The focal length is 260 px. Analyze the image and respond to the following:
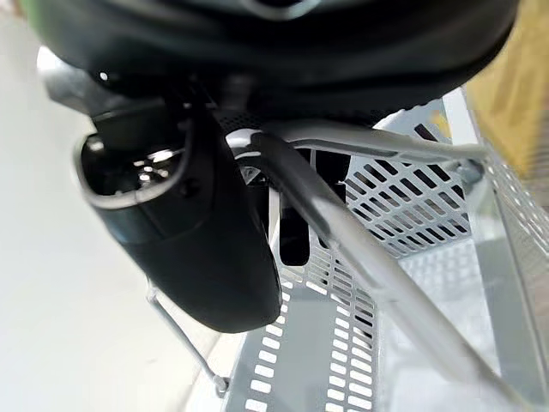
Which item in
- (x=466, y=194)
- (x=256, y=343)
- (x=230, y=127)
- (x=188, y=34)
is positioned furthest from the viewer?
(x=256, y=343)

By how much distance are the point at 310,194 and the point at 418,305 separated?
41 millimetres

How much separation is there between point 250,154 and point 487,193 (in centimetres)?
14.1

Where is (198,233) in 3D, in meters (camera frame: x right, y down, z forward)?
(-0.015, 0.004, 0.053)

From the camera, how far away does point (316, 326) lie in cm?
29.3

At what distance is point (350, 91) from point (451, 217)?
0.289 meters

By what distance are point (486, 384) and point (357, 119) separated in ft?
0.259

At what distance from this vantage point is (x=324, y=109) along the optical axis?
0.062 meters

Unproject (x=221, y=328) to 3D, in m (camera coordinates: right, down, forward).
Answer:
(-0.016, 0.035, 0.079)

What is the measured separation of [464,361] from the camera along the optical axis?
0.067 meters

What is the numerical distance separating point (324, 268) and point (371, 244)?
0.887 ft

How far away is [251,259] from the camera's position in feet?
0.216

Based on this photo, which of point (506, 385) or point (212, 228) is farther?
point (506, 385)

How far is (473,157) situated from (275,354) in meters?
0.237

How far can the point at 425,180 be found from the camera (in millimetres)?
259

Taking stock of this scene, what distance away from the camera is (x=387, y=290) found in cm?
6.8

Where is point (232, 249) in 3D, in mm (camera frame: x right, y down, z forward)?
(-9, 8, 60)

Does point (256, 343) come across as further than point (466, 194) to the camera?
Yes

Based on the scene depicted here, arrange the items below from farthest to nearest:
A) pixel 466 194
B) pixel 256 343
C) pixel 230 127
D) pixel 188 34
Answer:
1. pixel 256 343
2. pixel 466 194
3. pixel 230 127
4. pixel 188 34

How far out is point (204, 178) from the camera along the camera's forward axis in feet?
0.168

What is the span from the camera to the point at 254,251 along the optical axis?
66 mm

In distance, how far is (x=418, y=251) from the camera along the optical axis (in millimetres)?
329
